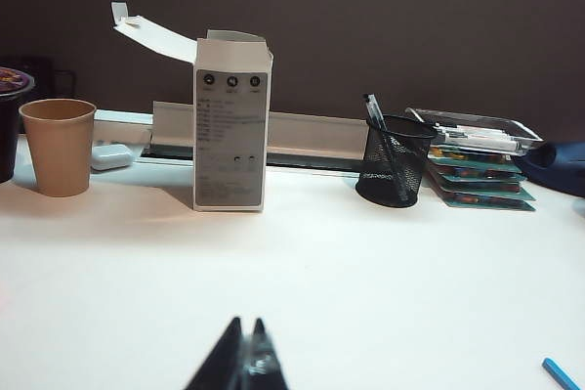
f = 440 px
- Please say if the opened white carton at [229, 123] is on the left or right of the tool.
= left
- With respect to the gripper, is the paper cup at [58, 146] located on the left or on the right?
= left
- Would a 0.1 m advance of the TCP along its approach vector fall short of the paper cup at [58, 146]?
= yes
- Robot, how far forward along the gripper's axis is the opened white carton at [229, 123] from your fingertips, in metres?
= 0.358
